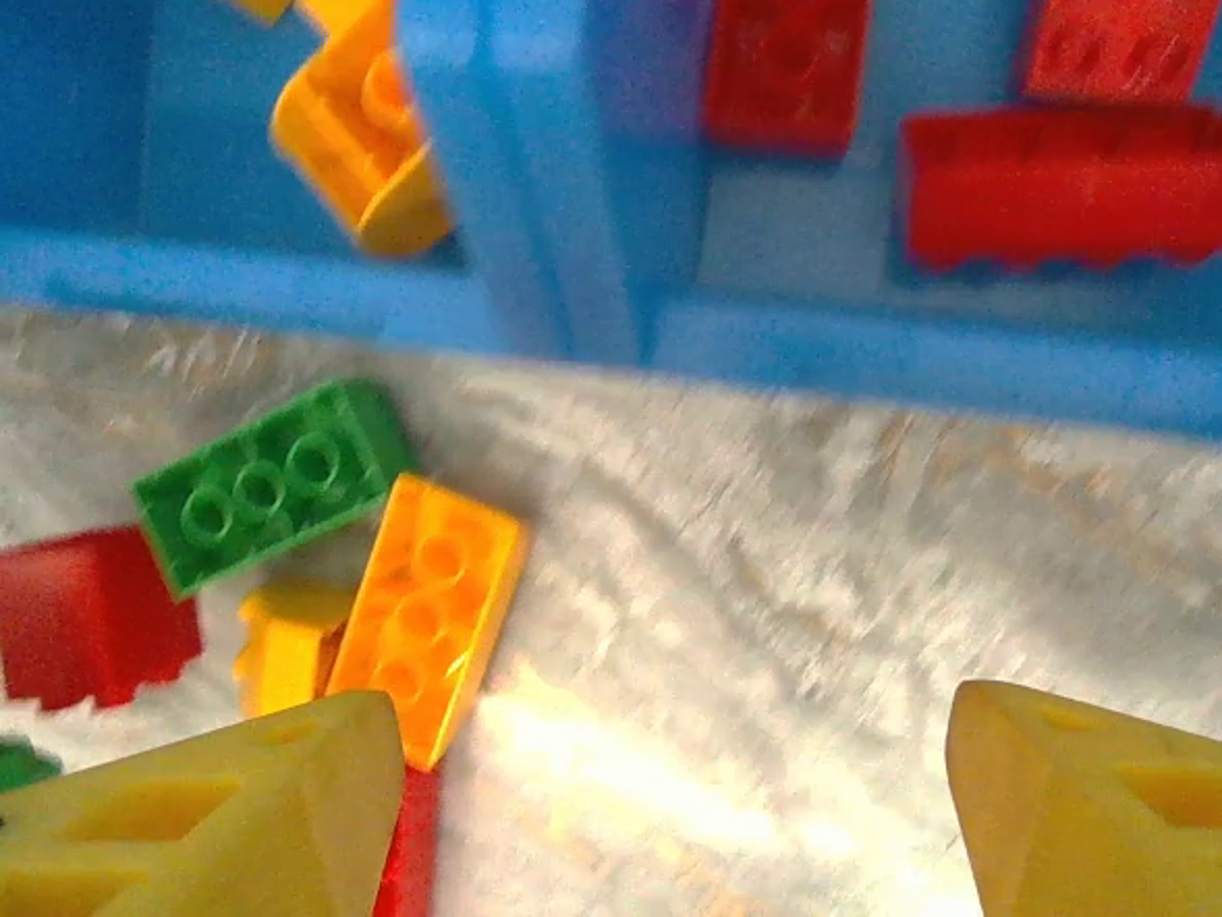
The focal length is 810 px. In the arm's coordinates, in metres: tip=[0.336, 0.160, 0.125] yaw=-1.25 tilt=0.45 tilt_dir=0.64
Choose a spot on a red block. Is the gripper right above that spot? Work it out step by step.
Red block: pixel (94, 617)
Going straight down, the gripper lands at: (740, 555)
Gap right in the image: about -0.156 m
Gap up in the image: about -0.012 m
Image right, in the arm's axes = (cos(yaw), sin(yaw)) = (cos(-1.25), sin(-1.25)) = (0.315, -0.949)
Image up, in the arm's axes = (-sin(yaw), cos(yaw)) = (0.949, 0.315)
Move = gap right * image right + gap up * image up = -0.156 * (0.315, -0.949) + (-0.012) * (0.949, 0.315) = (-0.061, 0.144) m
Goal = tip + move = (0.336, 0.160) + (-0.061, 0.144) = (0.275, 0.304) m
Distance to move = sqrt((-0.061)^2 + 0.144^2) = 0.156 m
Lined up (within 0.02 m)? 0.156 >= 0.02, so no
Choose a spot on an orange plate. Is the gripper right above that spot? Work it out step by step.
Orange plate: pixel (426, 617)
Going straight down, the gripper lands at: (740, 555)
Gap right in the image: about -0.075 m
Gap up in the image: about -0.012 m
Image right, in the arm's axes = (cos(yaw), sin(yaw)) = (cos(-1.25), sin(-1.25)) = (0.315, -0.949)
Image up, in the arm's axes = (-sin(yaw), cos(yaw)) = (0.949, 0.315)
Move = gap right * image right + gap up * image up = -0.075 * (0.315, -0.949) + (-0.012) * (0.949, 0.315) = (-0.035, 0.067) m
Goal = tip + move = (0.336, 0.160) + (-0.035, 0.067) = (0.301, 0.227) m
Distance to move = sqrt((-0.035)^2 + 0.067^2) = 0.076 m
Lined up (within 0.02 m)? 0.076 >= 0.02, so no
